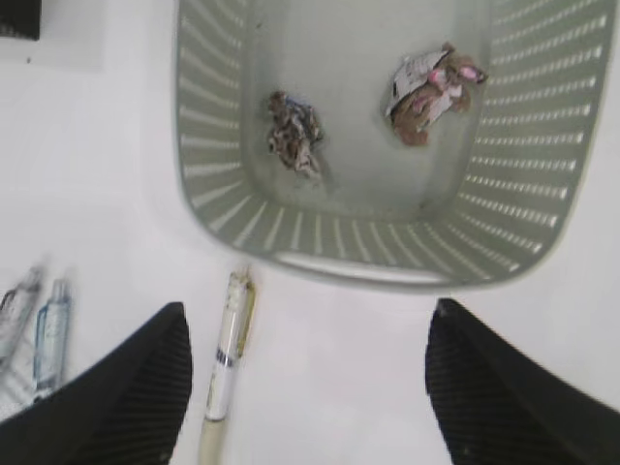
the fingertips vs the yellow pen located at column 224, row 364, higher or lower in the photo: Higher.
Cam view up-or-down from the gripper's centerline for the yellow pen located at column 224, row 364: Down.
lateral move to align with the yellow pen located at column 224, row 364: Left: 4 centimeters.
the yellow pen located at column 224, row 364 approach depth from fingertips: 11 centimeters.
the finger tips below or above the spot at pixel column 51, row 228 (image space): Below.
